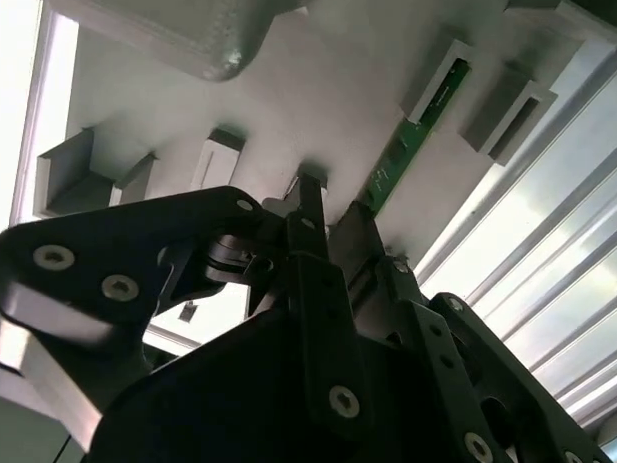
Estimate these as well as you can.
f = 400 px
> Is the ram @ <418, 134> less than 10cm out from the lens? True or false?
false
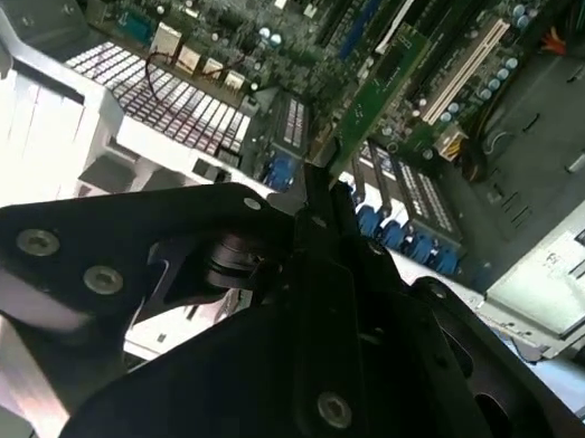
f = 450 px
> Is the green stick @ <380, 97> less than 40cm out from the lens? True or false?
true
